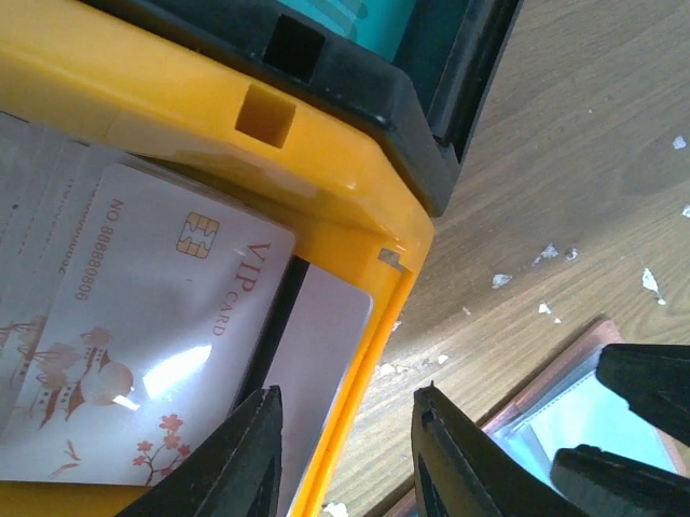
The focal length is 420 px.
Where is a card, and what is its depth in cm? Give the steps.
Location: (135, 371)
Endpoints: (79, 482), (191, 191)
Span in the image = sqrt((191 - 79)^2 + (482 - 191)^2) = 312 px
True span ≈ 8.5 cm
Distance from the camera = focal length * true span / span in the image = 420 * 8.5 / 312 = 11.4 cm
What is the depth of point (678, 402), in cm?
10.5
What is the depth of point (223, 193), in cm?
11.8
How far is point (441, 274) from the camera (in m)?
0.159
